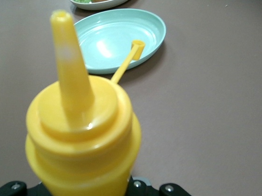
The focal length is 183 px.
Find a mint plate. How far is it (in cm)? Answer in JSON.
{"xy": [118, 39], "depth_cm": 35.6}
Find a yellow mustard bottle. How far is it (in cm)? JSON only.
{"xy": [82, 144], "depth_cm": 6.8}
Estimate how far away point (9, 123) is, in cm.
27.2
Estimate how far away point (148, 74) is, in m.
0.288
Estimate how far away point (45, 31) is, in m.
0.443
